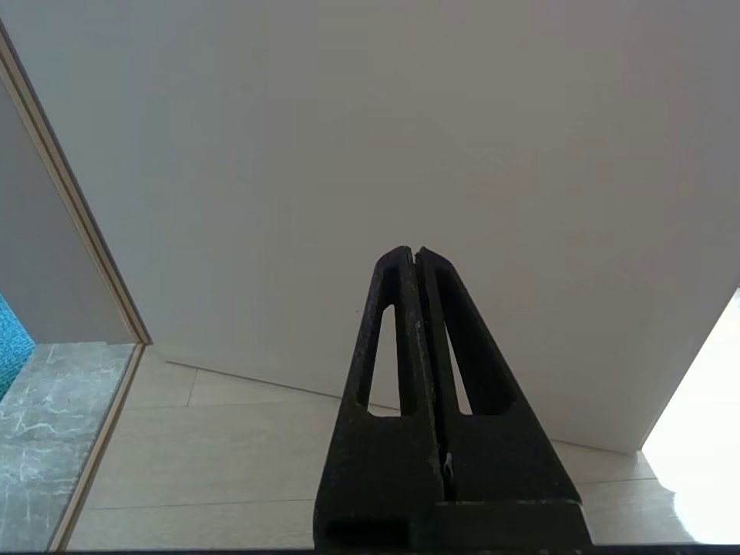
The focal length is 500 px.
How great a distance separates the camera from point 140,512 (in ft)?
2.66

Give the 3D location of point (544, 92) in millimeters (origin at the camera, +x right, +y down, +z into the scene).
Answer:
(182, -193, 522)

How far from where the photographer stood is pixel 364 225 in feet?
2.27

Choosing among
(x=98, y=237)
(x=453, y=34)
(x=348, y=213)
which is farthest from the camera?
(x=98, y=237)

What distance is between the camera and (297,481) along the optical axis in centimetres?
85.0

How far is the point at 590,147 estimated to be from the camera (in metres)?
0.55

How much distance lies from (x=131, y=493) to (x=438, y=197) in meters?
0.71

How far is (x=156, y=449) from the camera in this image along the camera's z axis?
90.0cm

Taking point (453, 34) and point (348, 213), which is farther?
point (348, 213)

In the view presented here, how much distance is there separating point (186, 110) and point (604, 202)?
0.53m

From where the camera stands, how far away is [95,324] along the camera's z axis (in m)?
1.03

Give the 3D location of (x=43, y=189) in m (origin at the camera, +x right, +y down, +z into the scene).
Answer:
(-0.537, -0.145, 0.821)

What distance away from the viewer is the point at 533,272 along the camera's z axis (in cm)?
67.0

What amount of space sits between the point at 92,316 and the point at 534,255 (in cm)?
86.7

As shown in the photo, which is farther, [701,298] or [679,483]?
[679,483]

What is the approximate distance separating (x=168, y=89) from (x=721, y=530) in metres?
1.03

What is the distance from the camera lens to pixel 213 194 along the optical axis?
0.73m

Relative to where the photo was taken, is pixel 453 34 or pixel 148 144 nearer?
pixel 453 34

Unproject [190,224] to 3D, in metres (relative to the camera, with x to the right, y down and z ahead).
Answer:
(-0.279, -0.082, 0.779)

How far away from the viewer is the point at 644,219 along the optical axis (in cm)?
58.3

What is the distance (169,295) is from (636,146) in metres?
0.77

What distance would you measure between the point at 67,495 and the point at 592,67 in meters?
0.98

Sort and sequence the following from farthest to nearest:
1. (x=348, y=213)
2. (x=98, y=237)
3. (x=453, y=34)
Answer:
(x=98, y=237) → (x=348, y=213) → (x=453, y=34)
